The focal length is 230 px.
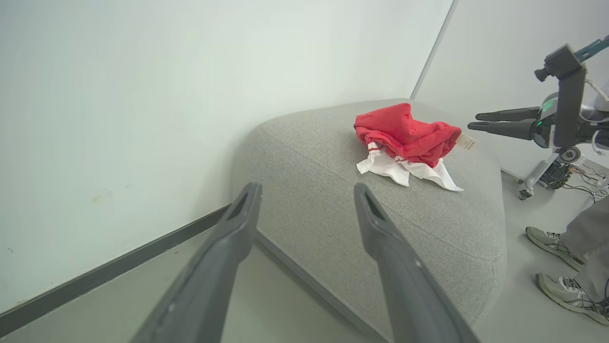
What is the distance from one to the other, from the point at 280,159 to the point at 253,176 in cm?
7.7

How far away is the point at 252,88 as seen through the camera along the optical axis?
0.509 meters

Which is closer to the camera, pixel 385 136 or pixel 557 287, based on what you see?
pixel 385 136

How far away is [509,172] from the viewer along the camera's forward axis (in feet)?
4.894

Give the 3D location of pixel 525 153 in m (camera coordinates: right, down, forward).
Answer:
(1.403, -0.186, 1.415)

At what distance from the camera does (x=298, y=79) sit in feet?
2.006

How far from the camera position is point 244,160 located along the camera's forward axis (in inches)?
19.41

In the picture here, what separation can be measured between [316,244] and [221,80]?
0.362 m

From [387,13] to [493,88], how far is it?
1033 mm

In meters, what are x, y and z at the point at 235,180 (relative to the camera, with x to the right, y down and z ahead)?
(-0.157, -0.003, 0.526)

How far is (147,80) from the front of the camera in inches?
13.47

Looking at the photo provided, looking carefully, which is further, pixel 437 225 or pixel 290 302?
pixel 290 302

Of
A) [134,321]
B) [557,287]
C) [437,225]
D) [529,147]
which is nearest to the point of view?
[437,225]

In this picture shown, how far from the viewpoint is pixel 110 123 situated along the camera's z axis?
1.085 feet

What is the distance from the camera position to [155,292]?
0.465 meters

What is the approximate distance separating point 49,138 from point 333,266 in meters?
0.462

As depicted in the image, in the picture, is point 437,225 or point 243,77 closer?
point 437,225

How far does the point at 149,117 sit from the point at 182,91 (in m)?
0.071

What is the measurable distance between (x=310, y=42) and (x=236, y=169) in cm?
36.6

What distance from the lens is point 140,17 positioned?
0.968 feet

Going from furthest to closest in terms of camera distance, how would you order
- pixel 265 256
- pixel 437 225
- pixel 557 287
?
pixel 557 287 → pixel 265 256 → pixel 437 225

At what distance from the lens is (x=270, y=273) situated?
1.880 feet

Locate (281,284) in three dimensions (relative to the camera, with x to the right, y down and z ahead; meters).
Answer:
(-0.057, 0.248, 0.559)
